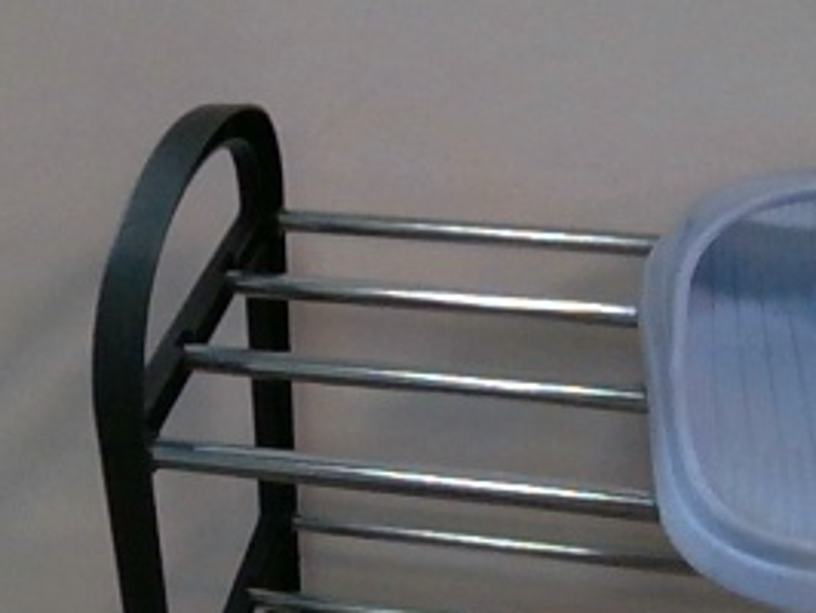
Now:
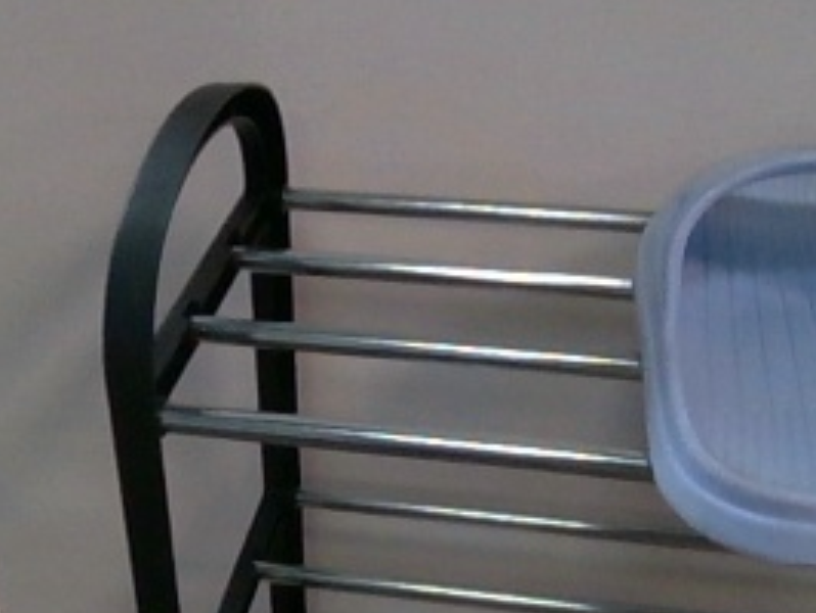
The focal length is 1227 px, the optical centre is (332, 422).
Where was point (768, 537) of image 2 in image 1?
[779, 586]
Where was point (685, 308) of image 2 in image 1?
[692, 340]
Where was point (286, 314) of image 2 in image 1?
[282, 342]
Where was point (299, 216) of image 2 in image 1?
[295, 238]
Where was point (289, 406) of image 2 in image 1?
[286, 439]
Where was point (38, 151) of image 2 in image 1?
[29, 170]
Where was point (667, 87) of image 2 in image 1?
[671, 108]
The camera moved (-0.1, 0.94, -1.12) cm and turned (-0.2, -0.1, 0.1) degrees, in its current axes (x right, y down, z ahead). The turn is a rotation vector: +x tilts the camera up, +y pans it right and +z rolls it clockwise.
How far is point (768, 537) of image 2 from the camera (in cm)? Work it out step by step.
Same point in image 1: (779, 586)
Lens distortion: small
With the camera's turn undone = (779, 586) rotated by (0.2, 0.1, -0.1) degrees = (782, 581)
Parallax in y = 581 - 537 = 44 px
Pixels from centre = 581 - 422 = 159 px
Depth = (focal length · move down - pixels from centre · move ahead) / parallax = (1227 · 0.94 - 159 · (-1.12)) / 44 = (1153.38 - (-178.08)) / 44 = 1331.46 / 44 = 30.3 cm
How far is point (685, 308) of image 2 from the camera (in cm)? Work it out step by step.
Same point in image 1: (692, 340)
Lens distortion: small
With the camera's turn undone = (692, 340) rotated by (0.2, 0.1, -0.1) degrees = (694, 335)
Parallax in y = 335 - 308 = 27 px
Pixels from centre = 335 - 422 = -87 px
Depth = (focal length · move down - pixels from centre · move ahead) / parallax = (1227 · 0.94 - (-87) · (-1.12)) / 27 = (1153.38 - 97.44) / 27 = 1055.94 / 27 = 39.1 cm
